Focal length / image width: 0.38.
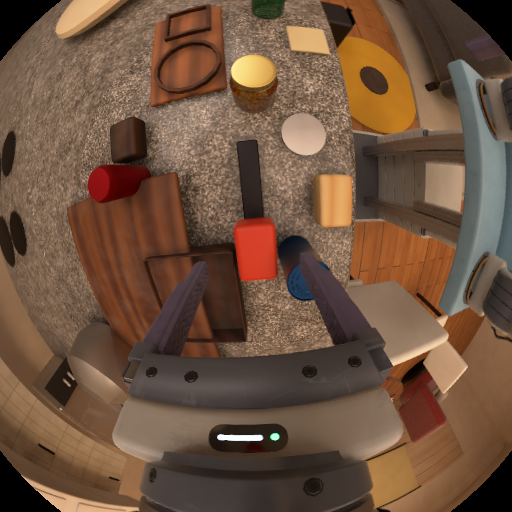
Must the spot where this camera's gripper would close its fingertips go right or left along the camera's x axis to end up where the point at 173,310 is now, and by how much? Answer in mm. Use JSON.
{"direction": "left", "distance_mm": 45}

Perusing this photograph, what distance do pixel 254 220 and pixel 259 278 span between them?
0.088m

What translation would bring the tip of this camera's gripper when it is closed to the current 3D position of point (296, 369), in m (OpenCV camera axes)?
(0.014, 0.026, -0.117)

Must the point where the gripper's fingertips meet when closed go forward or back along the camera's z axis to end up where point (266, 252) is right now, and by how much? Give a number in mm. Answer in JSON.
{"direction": "forward", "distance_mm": 110}

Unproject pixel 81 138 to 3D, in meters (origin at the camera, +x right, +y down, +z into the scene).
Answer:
(-0.412, -0.278, 0.262)

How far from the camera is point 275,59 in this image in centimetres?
22.7

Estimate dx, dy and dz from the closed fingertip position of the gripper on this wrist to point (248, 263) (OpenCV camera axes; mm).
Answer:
(-9, 3, 117)

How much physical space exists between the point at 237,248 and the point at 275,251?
0.181 ft

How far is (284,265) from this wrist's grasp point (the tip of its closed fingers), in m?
0.140

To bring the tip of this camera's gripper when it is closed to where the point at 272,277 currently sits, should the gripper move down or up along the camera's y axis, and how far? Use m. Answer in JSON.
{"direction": "down", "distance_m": 0.025}

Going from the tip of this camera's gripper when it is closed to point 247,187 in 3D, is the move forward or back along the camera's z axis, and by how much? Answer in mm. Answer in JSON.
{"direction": "forward", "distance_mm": 138}

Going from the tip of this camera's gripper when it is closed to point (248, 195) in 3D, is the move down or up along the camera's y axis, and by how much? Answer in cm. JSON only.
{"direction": "up", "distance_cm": 10.9}

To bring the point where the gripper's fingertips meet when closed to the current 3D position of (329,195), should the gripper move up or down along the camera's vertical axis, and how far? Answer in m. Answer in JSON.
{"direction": "up", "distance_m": 0.106}

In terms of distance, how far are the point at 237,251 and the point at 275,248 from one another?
0.181ft

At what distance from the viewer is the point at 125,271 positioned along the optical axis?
0.349 meters

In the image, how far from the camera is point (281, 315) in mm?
439

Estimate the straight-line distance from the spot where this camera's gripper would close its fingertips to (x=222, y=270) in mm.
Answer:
228

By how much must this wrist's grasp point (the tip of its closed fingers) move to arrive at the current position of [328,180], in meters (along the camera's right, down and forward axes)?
(0.117, -0.128, 0.109)

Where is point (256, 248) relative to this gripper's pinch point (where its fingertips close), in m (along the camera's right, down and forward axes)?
(0.003, -0.019, 0.108)

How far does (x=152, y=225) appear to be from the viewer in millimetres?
313
